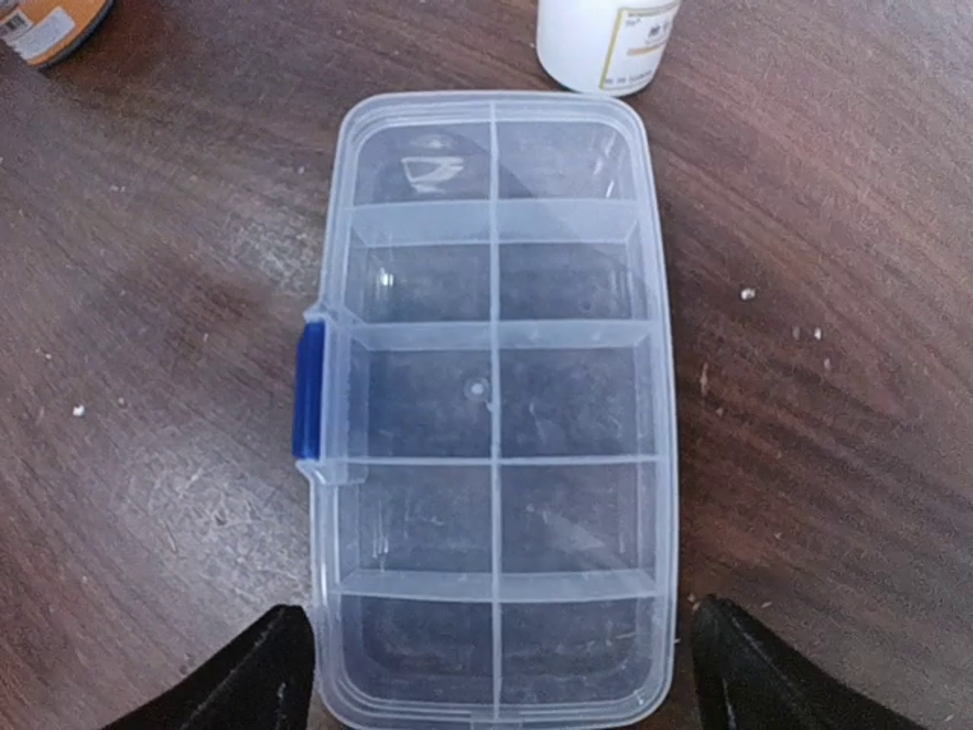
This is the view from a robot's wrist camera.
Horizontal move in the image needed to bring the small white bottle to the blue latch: left.
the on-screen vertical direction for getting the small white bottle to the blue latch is down
